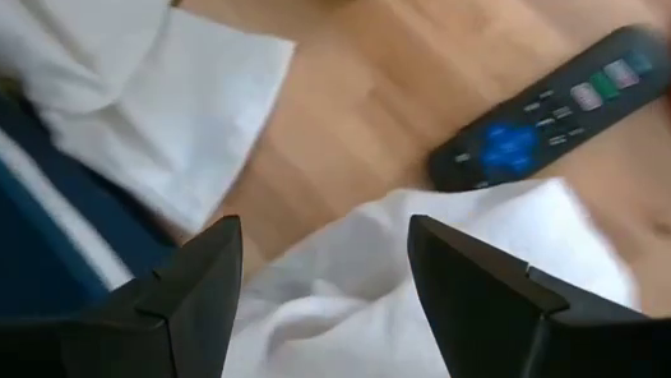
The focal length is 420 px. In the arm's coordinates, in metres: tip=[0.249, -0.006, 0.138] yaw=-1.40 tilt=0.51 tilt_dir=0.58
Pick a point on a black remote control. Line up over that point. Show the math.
Black remote control: at (551, 124)
Spot straight below the gripper: (359, 220)
Error right in the image ≈ 0.101 m
Error up in the image ≈ 0.051 m
Image right, in the arm's axes = (cos(yaw), sin(yaw)) = (cos(-1.40), sin(-1.40)) = (0.170, -0.985)
Image up, in the arm's axes = (-sin(yaw), cos(yaw)) = (0.985, 0.170)
Move = error right * image right + error up * image up = 0.101 * (0.170, -0.985) + 0.051 * (0.985, 0.170) = (0.067, -0.091) m
New position = tip + move = (0.249, -0.006) + (0.067, -0.091) = (0.316, -0.097) m
Length of the move = sqrt(0.067^2 + (-0.091)^2) = 0.113 m
Lined up to begin with (within 0.02 m)? 0.113 >= 0.02, so no
